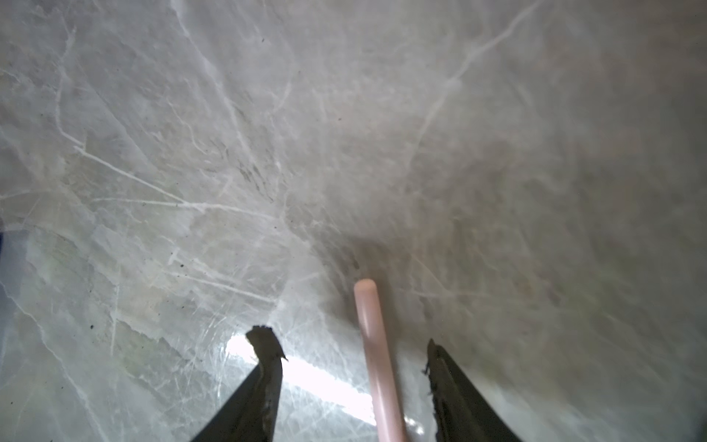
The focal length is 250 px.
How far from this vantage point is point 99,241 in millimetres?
147

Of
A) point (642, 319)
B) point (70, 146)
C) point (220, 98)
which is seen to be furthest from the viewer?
point (70, 146)

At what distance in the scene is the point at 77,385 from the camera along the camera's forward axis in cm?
15.1

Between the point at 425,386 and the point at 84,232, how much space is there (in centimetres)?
20.8

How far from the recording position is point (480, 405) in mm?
66

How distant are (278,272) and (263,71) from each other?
95 mm

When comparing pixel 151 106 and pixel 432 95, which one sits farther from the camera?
pixel 151 106

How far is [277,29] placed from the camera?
0.12 m

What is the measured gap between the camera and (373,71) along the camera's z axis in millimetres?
115

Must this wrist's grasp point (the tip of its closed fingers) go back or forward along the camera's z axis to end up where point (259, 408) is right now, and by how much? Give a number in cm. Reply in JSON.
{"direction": "back", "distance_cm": 2.3}

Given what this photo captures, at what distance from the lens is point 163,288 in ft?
0.45

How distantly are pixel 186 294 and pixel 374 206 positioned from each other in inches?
4.39

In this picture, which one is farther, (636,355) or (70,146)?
(70,146)

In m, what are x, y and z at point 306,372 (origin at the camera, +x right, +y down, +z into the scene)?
(-0.023, 0.070, 0.122)

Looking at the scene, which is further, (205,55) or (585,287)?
(205,55)

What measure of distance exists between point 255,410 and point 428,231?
0.281 ft

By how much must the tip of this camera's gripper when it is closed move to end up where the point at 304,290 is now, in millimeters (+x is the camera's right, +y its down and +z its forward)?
(-23, -18, 28)

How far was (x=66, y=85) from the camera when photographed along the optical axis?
0.15m

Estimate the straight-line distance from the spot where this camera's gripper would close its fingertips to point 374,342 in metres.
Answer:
0.02

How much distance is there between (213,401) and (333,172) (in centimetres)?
13.0

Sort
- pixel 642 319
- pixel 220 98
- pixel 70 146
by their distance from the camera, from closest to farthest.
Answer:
1. pixel 642 319
2. pixel 220 98
3. pixel 70 146

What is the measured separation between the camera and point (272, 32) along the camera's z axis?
124mm

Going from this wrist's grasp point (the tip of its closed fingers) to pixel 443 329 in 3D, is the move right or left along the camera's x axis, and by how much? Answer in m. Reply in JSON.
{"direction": "right", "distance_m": 0.041}

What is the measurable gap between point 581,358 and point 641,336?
2.2 cm

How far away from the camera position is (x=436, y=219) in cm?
11.0

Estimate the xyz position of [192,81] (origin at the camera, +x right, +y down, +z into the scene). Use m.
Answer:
(-0.087, -0.070, 0.134)

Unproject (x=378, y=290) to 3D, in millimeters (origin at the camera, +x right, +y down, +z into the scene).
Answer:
(12, 31, 115)
